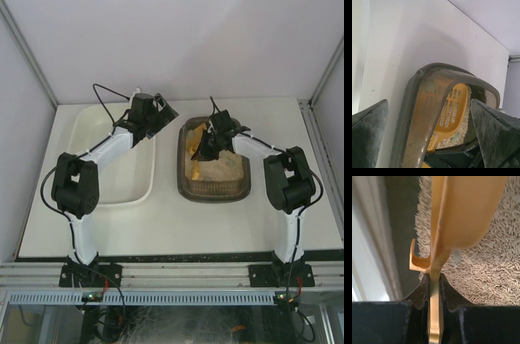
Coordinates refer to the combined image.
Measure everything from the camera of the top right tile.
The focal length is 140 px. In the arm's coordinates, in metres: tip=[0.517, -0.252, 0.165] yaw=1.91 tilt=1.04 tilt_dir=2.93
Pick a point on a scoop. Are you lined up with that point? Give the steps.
Scoop: pixel (453, 107)
Going straight down, the gripper lands at: (378, 93)
Offset right in the picture ≈ 0.192 m
Offset up in the picture ≈ -0.051 m
Picture right, in the arm's axes = (cos(yaw), sin(yaw)) = (cos(1.91), sin(1.91)) = (-0.333, 0.943)
Picture up, in the arm's axes = (-sin(yaw), cos(yaw)) = (-0.943, -0.333)
Move = offset right × picture right + offset up × picture up = 0.192 × (-0.333, 0.943) + (-0.051) × (-0.943, -0.333) = (-0.016, 0.198) m
Goal = tip + move = (0.517, -0.252) + (-0.016, 0.198) = (0.501, -0.054) m
Distance to move = √((-0.016)² + 0.198²) = 0.199 m
Lined up (within 0.02 m)? 0.199 ≥ 0.02, so no
